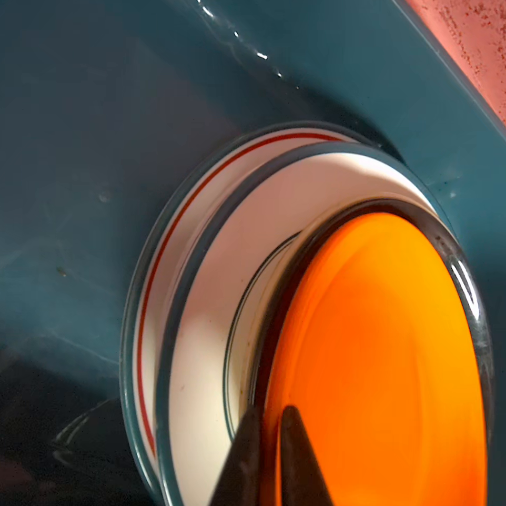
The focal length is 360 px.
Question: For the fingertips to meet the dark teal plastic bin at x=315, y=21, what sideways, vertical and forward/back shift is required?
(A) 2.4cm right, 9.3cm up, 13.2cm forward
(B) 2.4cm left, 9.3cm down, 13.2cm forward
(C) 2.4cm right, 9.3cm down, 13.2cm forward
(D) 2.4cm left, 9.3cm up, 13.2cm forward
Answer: A

